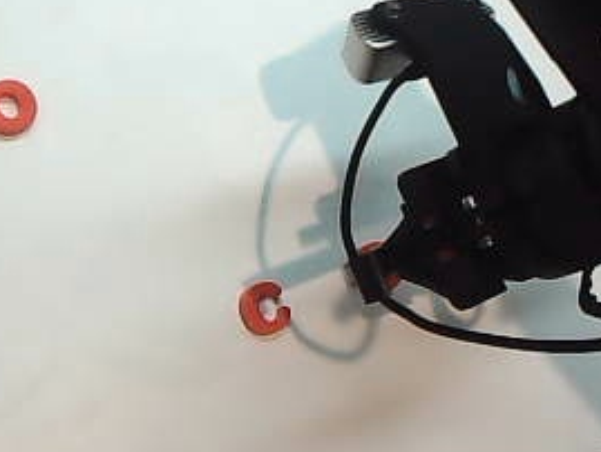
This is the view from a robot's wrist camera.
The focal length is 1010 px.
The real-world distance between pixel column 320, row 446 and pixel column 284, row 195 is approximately 4.5in.
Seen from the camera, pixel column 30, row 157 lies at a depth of 17.5in.
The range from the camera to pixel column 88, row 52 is 18.4in.
